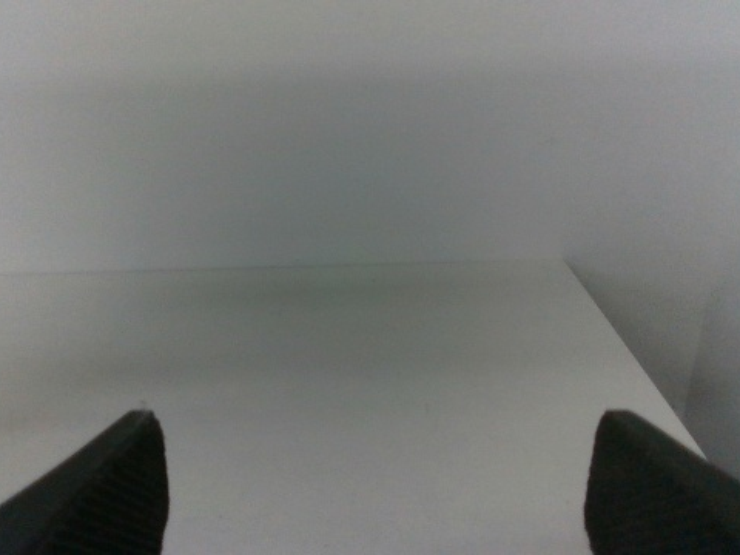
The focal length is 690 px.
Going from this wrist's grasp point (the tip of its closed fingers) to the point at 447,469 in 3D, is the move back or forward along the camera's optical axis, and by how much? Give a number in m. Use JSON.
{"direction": "forward", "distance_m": 0.276}

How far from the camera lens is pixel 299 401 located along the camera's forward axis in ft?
1.495

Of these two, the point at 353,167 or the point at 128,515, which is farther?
the point at 353,167

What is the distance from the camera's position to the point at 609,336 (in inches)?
21.01

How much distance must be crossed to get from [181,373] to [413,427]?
0.568 feet

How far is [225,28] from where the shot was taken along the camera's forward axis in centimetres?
56.3

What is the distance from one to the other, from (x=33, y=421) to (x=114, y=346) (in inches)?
3.94

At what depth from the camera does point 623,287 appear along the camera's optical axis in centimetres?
68.5

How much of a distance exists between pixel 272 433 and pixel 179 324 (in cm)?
17.3

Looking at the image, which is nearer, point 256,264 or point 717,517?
point 717,517

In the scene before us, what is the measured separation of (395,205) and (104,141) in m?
0.263

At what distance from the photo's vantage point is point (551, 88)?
600 mm

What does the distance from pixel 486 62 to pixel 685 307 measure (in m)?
0.315

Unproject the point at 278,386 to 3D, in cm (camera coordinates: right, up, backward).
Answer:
(-6.3, -7.4, -47.4)

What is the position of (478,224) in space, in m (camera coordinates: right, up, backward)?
(0.100, 0.049, -0.649)

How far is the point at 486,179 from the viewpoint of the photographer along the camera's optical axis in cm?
63.1

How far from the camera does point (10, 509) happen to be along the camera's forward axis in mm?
82

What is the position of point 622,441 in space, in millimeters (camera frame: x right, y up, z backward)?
(38, -25, -108)

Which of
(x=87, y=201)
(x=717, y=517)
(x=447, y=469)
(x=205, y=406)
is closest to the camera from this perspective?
(x=717, y=517)

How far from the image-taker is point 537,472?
1.286ft

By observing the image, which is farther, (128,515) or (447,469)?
(447,469)

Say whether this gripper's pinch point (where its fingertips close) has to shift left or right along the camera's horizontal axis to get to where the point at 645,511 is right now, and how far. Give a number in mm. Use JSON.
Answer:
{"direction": "right", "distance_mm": 38}

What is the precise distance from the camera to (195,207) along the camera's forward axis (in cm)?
62.7

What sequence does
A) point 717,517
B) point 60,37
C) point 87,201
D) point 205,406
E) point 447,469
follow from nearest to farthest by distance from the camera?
point 717,517 < point 447,469 < point 205,406 < point 60,37 < point 87,201

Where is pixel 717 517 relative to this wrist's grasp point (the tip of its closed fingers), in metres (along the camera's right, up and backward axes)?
(0.041, 0.004, 0.034)

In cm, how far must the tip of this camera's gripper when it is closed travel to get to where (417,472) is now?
28.4

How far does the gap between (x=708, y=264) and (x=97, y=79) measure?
0.576m
